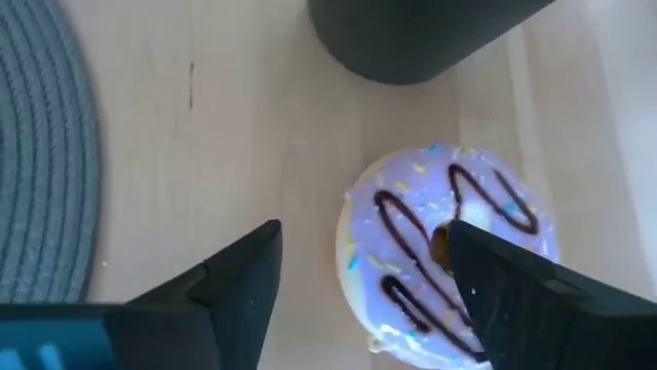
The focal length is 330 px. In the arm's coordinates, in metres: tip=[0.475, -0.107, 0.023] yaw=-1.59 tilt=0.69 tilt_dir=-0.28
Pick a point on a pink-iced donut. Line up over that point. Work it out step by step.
Pink-iced donut: at (398, 238)
Where the gripper would land: (358, 242)
Gap right in the picture ≈ 0.012 m
Gap up in the picture ≈ 0.001 m
Picture right, in the arm's axes = (cos(yaw), sin(yaw)) = (cos(-1.59), sin(-1.59)) = (-0.019, -1.000)
Picture up, in the arm's axes = (-sin(yaw), cos(yaw)) = (1.000, -0.019)
Move = gap right × picture right + gap up × picture up = 0.012 × (-0.019, -1.000) + 0.001 × (1.000, -0.019) = (0.001, -0.012) m
New position = tip + move = (0.475, -0.107) + (0.001, -0.012) = (0.476, -0.119) m
Distance to move = √(0.001² + (-0.012)²) = 0.012 m
Lined up before the move (within 0.02 m)? 0.012 < 0.02, so yes
